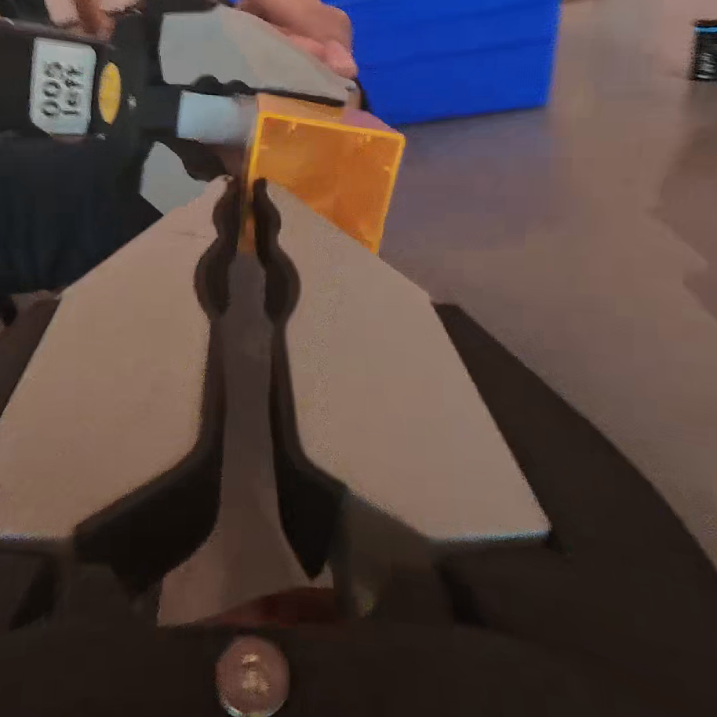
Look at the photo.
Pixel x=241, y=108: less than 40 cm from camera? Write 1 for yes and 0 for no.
1
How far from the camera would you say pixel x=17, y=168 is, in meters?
0.371 m
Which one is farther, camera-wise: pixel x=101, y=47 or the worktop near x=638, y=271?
the worktop near x=638, y=271
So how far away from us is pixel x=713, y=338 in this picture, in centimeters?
28.0 cm
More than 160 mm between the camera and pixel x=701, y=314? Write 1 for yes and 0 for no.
1
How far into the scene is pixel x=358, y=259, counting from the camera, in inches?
4.1 in
